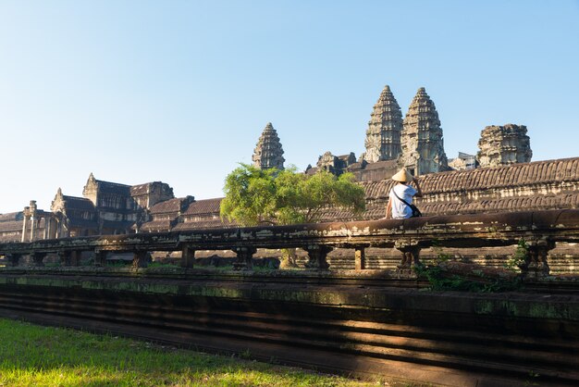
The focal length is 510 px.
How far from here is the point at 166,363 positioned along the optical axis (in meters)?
6.24

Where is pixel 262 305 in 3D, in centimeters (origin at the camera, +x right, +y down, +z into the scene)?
(-35, 142, 650)

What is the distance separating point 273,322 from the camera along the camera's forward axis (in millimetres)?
6469

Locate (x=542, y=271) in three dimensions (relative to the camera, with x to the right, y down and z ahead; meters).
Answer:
(2.54, 0.78, 5.11)

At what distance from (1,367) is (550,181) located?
24.6m

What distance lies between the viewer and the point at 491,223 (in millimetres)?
5375

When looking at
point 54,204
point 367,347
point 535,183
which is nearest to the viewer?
point 367,347

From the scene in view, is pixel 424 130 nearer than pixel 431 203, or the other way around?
pixel 431 203

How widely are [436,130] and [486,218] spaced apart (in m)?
74.3

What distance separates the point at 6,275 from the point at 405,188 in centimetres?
939

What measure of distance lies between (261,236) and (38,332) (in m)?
4.40

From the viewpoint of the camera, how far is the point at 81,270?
33.3ft

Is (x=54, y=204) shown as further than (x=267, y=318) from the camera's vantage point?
Yes

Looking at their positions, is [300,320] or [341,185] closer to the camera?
[300,320]

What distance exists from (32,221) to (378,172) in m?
44.6

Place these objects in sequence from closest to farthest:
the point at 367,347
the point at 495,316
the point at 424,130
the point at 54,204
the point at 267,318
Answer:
the point at 495,316 → the point at 367,347 → the point at 267,318 → the point at 54,204 → the point at 424,130

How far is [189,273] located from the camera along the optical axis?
817cm

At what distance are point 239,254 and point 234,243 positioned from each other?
0.57 feet

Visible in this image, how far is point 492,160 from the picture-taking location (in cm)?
5722

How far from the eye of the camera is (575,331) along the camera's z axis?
4.27m

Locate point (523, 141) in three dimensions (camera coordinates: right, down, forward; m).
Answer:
(26.44, -5.89, 57.44)

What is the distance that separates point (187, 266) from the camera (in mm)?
8438

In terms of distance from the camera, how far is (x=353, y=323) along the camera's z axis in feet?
18.6
